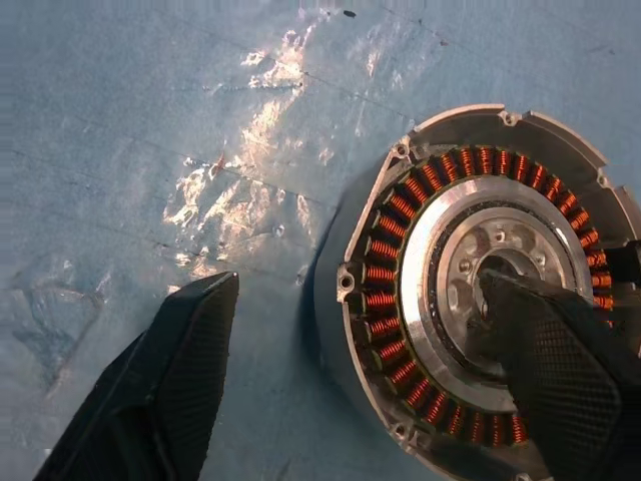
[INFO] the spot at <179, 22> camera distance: 12.0 cm.
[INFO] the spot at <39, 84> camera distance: 10.5 cm.
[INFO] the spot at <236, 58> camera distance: 12.5 cm.
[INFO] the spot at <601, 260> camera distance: 12.7 cm.
